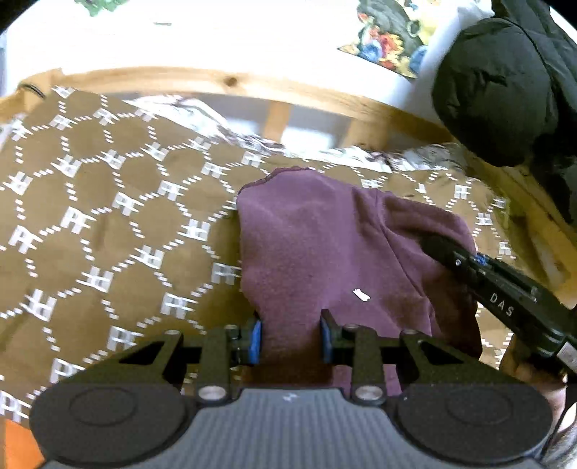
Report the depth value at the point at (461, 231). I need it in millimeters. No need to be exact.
about 207 millimeters
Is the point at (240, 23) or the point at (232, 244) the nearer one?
the point at (232, 244)
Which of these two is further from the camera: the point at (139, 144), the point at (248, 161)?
the point at (248, 161)
